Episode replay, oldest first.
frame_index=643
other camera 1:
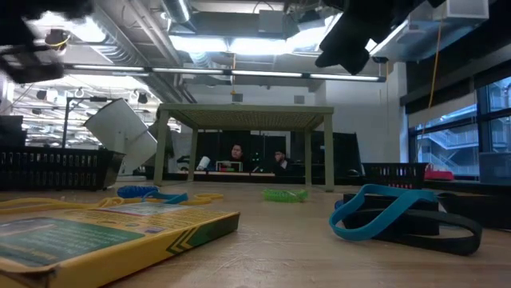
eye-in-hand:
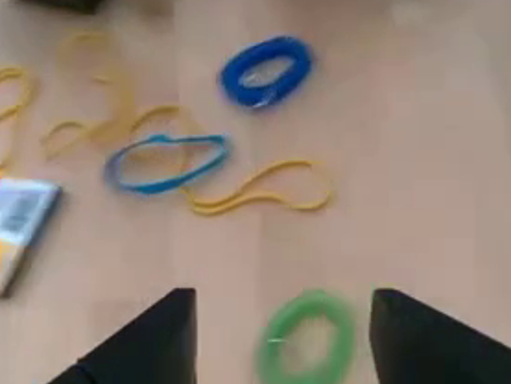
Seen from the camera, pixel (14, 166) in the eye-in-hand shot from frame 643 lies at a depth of 375 mm.
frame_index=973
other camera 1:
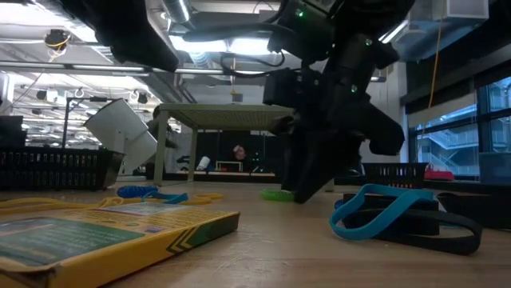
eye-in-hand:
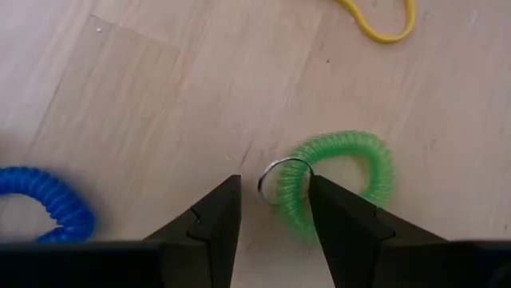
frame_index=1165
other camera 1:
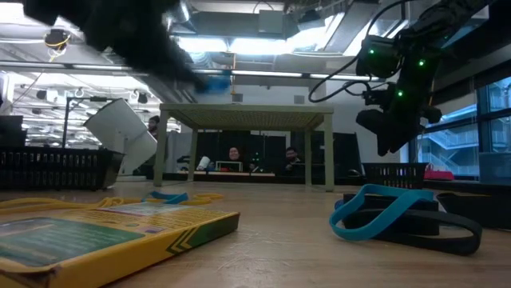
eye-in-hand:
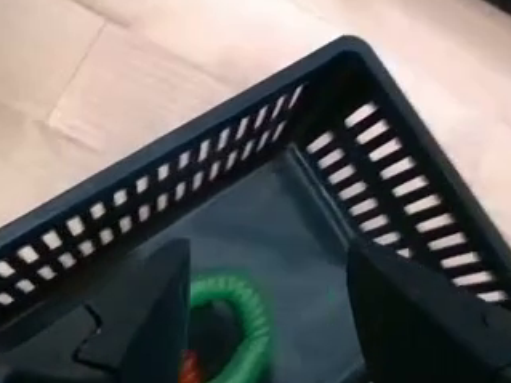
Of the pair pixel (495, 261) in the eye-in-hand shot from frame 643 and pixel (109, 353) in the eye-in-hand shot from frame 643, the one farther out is pixel (495, 261) in the eye-in-hand shot from frame 643.
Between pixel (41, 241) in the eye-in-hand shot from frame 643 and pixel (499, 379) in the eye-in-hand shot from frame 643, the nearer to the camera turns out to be pixel (499, 379) in the eye-in-hand shot from frame 643.
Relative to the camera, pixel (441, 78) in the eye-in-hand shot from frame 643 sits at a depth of 354 mm.
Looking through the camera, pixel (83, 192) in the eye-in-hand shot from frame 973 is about 102 mm away.
